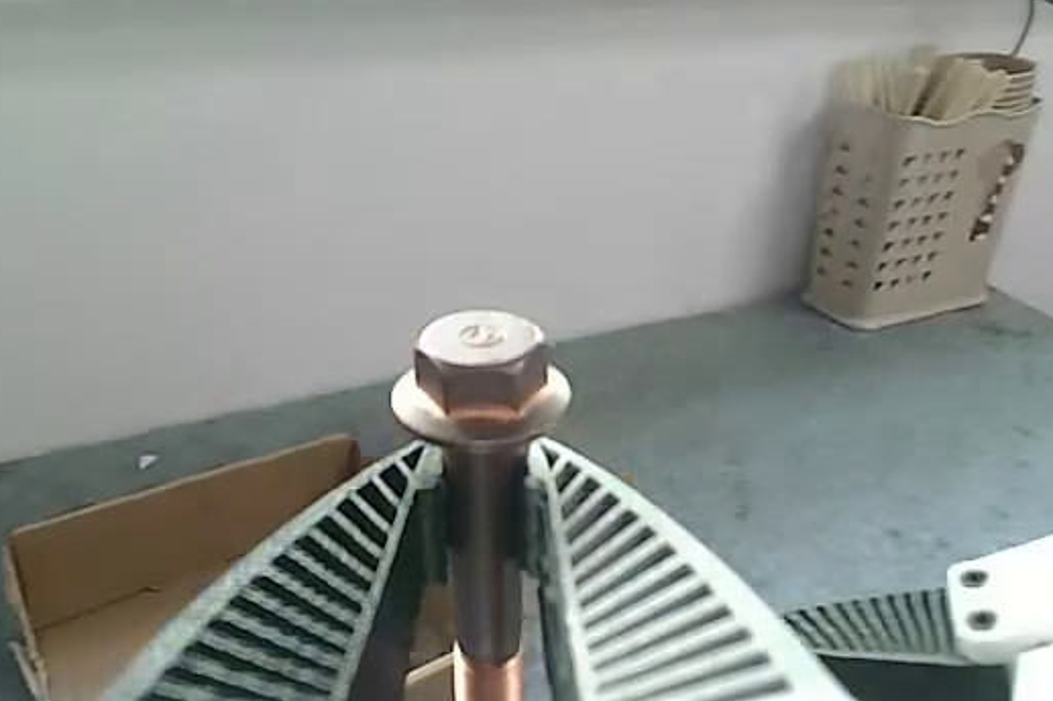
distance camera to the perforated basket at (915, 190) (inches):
25.0
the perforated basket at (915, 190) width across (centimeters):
14.4
